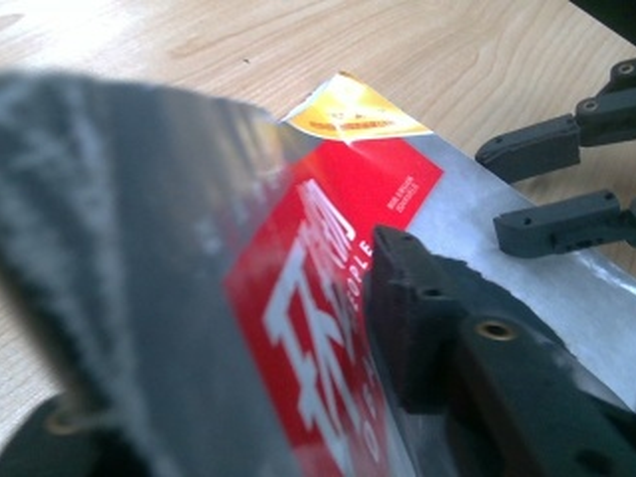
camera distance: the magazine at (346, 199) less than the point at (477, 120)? Yes.
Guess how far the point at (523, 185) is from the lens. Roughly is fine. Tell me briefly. Approximately 22 centimeters.
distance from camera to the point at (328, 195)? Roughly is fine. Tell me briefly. The depth is 17 centimeters.
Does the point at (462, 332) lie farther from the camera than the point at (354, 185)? No.
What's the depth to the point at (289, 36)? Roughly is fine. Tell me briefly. Roughly 22 centimeters.
